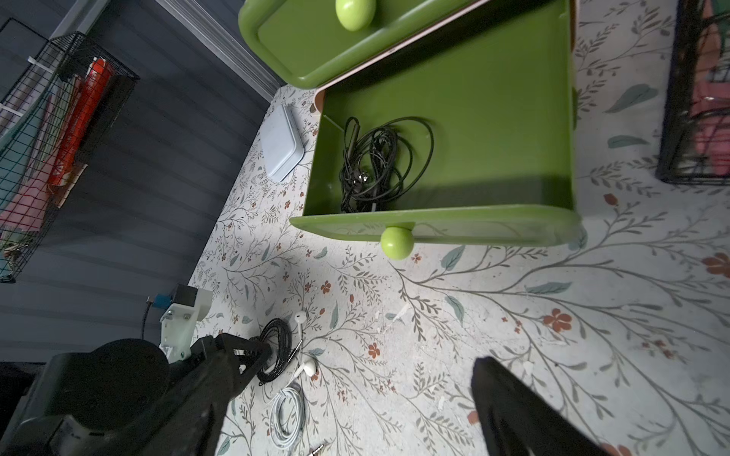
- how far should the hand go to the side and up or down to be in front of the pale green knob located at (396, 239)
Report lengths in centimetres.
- 2.8 cm to the right and 0.0 cm up
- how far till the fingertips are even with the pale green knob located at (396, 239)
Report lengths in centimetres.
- 9.0 cm
